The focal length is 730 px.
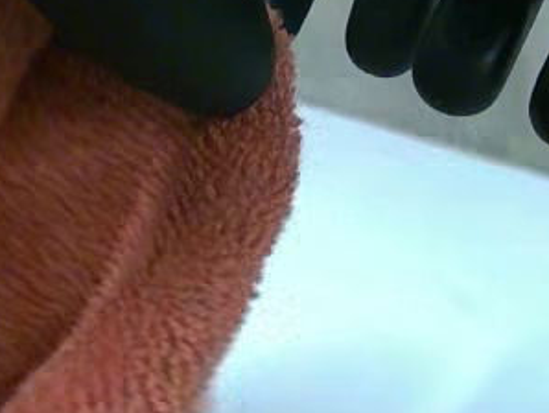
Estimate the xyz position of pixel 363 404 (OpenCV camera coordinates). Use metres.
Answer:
(0.043, 0.094, 0.354)

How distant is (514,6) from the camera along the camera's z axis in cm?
11.5

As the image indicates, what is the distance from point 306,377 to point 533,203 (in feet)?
0.957

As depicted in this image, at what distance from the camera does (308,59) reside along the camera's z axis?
756 mm

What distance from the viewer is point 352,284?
0.453 meters

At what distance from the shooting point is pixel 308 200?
0.557 meters

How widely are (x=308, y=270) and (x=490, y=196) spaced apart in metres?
0.201

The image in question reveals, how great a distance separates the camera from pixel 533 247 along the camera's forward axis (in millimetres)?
508

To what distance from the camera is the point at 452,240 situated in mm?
510

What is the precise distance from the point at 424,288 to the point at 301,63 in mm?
377

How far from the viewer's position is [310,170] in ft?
2.000

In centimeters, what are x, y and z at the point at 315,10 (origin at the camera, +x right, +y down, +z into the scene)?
(4.3, -20.1, 73.1)

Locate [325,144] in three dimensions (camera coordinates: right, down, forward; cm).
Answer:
(4.7, -5.7, 66.8)

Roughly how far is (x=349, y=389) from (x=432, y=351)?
0.188 ft

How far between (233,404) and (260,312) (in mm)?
75

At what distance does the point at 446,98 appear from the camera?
121 mm

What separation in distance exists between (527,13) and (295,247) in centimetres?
37.8

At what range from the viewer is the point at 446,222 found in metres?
0.538
